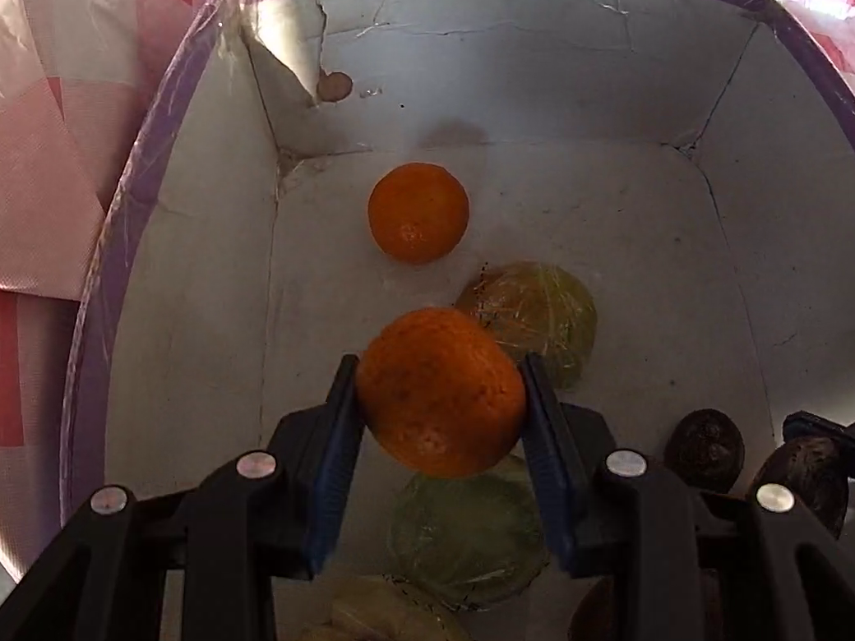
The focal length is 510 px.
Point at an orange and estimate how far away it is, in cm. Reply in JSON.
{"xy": [438, 389], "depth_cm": 9.5}
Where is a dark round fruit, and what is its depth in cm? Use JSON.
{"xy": [703, 449], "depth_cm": 17.7}
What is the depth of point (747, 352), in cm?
21.8
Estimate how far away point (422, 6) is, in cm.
20.1
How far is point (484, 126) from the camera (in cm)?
26.3
